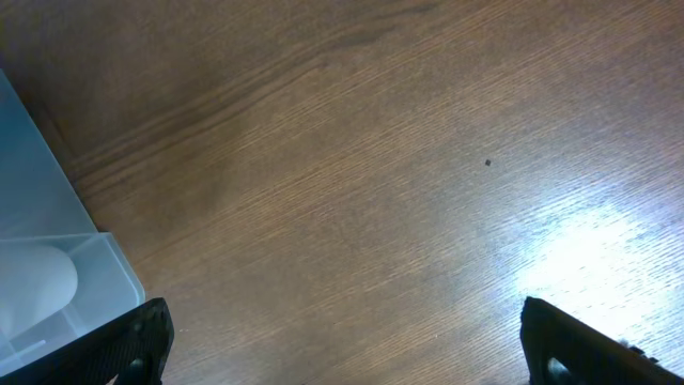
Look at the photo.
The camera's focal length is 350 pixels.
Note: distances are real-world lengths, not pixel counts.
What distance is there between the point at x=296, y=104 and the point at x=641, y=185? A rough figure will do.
29 cm
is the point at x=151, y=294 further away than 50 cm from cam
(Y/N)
N.
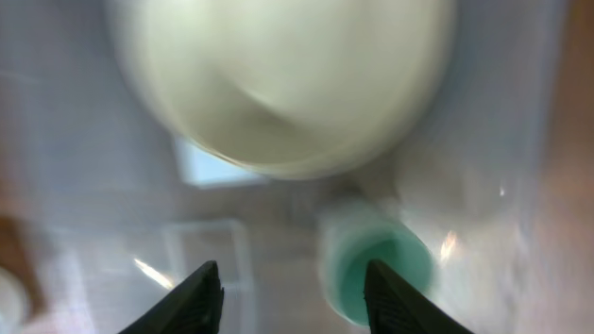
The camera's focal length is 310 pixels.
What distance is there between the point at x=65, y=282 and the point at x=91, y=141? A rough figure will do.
16 cm
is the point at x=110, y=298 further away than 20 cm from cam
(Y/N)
Y.
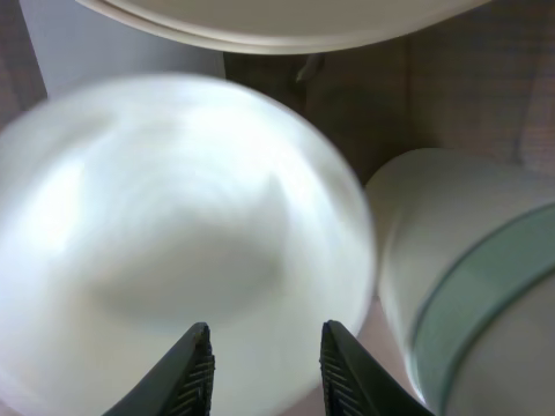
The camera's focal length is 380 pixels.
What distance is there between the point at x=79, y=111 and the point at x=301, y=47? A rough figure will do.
11 cm
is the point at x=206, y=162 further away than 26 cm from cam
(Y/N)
N.
